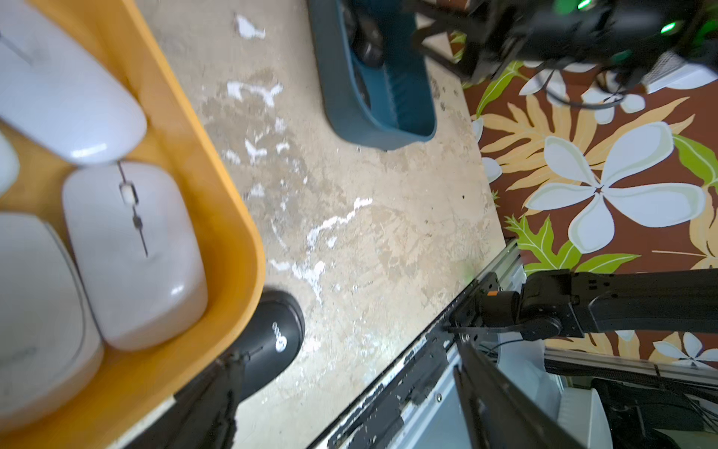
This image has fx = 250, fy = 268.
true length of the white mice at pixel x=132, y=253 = 10.8 cm
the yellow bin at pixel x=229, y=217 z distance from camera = 16.5 cm
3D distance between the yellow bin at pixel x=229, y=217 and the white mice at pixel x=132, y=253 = 5.5 cm
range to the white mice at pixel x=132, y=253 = 14.7 cm
